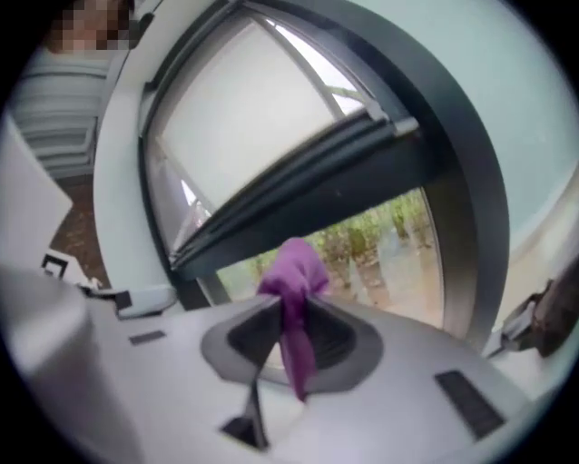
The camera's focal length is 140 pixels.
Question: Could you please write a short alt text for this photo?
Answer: A fisheye view of a gripper in front of a dark-framed window in a pale wall.

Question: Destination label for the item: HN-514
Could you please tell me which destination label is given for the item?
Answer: The destination label given for the item is HN-514.

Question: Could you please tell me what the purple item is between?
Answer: The purple item is between the two dark jaws of the gripper.

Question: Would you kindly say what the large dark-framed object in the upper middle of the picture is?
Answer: It is a window with a dark frame.

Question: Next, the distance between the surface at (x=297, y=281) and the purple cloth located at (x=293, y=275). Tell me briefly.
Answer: approx 0.6cm

